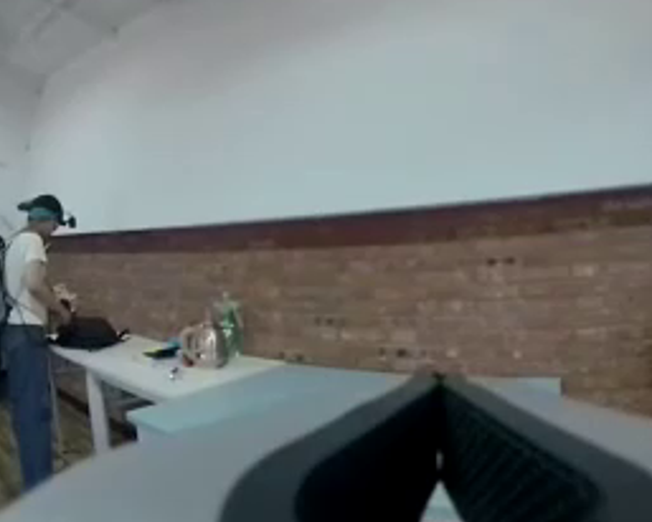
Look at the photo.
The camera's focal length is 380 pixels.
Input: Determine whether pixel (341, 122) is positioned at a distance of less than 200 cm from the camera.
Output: Yes
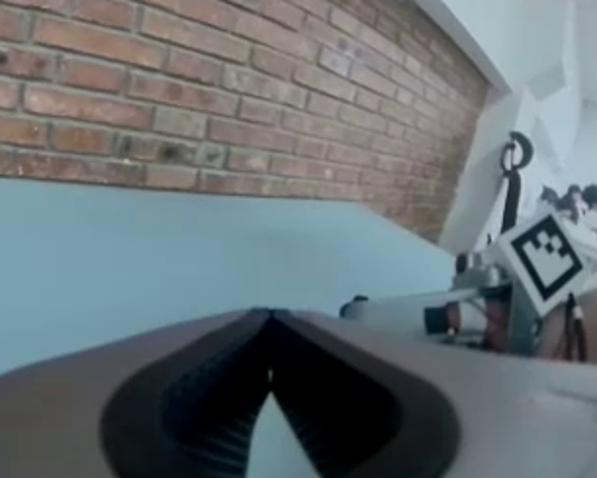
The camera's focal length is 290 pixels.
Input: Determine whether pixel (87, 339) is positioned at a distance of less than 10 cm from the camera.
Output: No
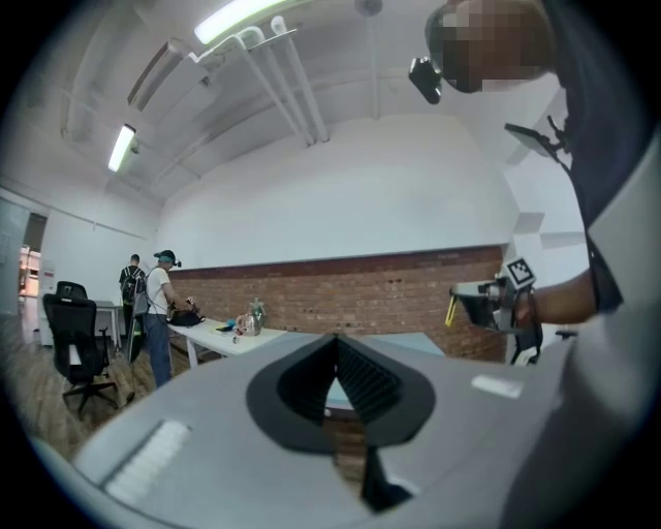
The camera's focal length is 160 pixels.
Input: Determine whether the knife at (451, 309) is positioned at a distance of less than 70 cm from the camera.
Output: Yes
